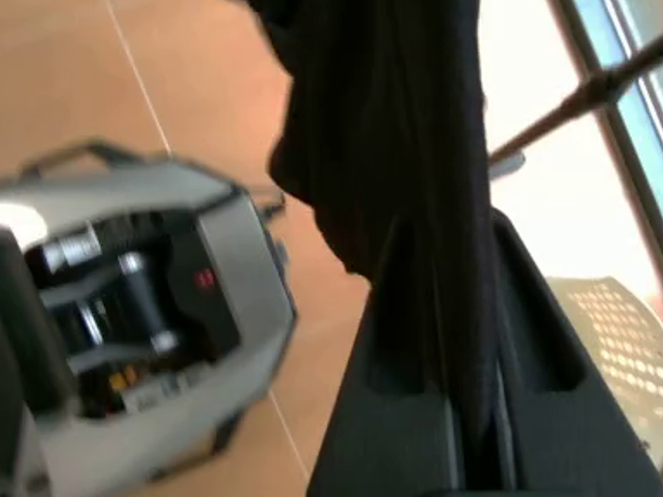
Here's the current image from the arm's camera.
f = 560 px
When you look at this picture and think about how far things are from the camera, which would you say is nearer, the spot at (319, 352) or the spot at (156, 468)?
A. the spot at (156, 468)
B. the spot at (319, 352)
A.
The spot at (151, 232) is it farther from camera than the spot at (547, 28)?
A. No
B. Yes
A.
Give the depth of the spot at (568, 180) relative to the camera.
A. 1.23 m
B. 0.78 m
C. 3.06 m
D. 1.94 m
A.
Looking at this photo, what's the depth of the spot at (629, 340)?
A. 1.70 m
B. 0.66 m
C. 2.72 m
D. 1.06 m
D.
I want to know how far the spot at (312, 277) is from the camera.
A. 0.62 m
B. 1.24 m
B.
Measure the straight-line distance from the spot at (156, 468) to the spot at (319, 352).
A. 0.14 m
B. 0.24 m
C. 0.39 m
C.
